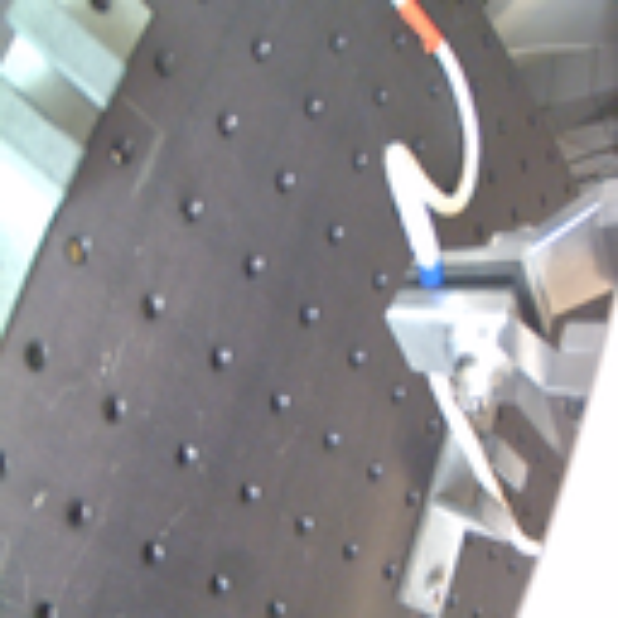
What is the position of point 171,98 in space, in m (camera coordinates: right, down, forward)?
(-0.039, -0.046, 0.142)

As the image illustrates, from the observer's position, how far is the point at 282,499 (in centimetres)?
16.4

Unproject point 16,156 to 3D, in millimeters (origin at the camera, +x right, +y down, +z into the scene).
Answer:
(-69, -27, 107)

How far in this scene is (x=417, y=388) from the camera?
20.2 cm

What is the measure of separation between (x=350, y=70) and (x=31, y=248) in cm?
12.3

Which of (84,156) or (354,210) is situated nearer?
(84,156)

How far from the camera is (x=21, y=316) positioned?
0.118 m

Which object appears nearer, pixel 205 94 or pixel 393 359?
pixel 205 94

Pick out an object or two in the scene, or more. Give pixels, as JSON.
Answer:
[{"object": "red band", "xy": [427, 26]}]

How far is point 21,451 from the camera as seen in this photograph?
0.117 m

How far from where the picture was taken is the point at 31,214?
110 mm

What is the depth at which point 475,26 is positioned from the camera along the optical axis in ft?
0.757

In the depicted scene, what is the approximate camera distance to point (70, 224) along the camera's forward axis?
125 millimetres

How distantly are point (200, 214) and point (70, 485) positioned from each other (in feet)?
0.228

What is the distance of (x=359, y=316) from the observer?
18.4cm

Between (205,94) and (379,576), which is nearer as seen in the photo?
(205,94)

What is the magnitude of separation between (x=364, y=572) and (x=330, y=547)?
0.067 feet

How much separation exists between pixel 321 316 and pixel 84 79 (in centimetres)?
9.9
